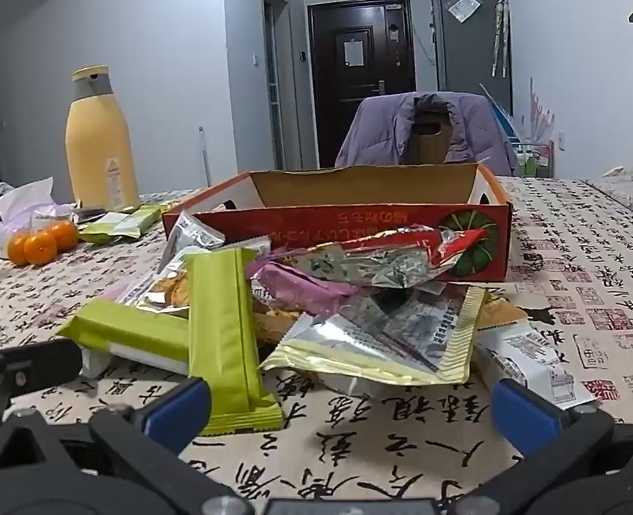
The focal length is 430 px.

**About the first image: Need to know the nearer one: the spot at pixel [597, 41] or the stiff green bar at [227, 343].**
The stiff green bar at [227, 343] is the nearer one.

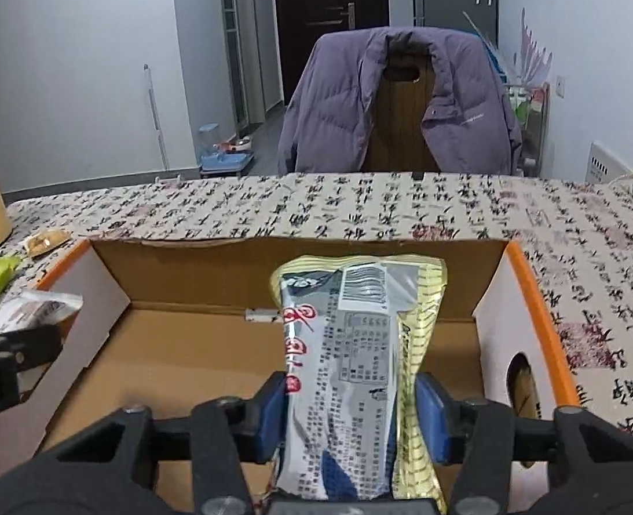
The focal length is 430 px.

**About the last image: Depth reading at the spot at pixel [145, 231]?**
The camera is 1.6 feet from the spot at pixel [145, 231].

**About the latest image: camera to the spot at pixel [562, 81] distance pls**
About 4.7 feet.

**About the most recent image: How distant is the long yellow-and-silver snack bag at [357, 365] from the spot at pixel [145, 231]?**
Around 1.4 feet, point to point.

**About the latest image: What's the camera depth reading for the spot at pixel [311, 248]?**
0.9 feet from the camera.

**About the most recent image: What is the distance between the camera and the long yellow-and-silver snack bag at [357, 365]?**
Approximately 0.4 feet.

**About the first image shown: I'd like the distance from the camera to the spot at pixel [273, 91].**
The depth is 12.5 feet.

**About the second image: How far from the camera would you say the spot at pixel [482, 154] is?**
Its depth is about 3.2 feet.

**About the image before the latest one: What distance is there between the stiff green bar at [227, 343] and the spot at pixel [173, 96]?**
The distance is about 10.2 feet.

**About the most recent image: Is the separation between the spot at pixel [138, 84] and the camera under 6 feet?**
Nope

